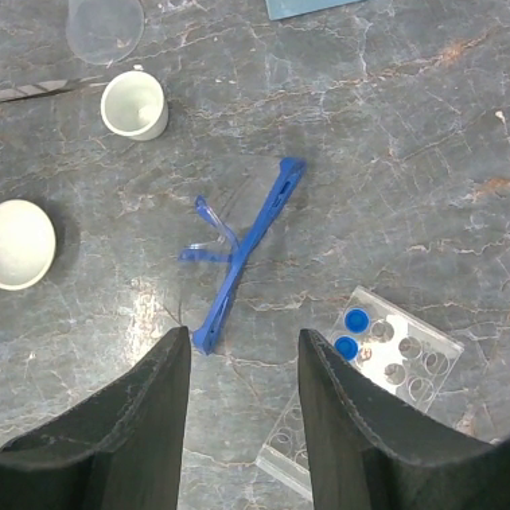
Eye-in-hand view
Can you tell how far the tiny white cup at column 135, row 111 is from the camera, in millimetres? Roughly is fine. 379
Which direction and how far sideways to align the fingertips with the tiny white cup at column 135, row 111, in millimetres? Roughly is fine. Use signs: + is right. -79
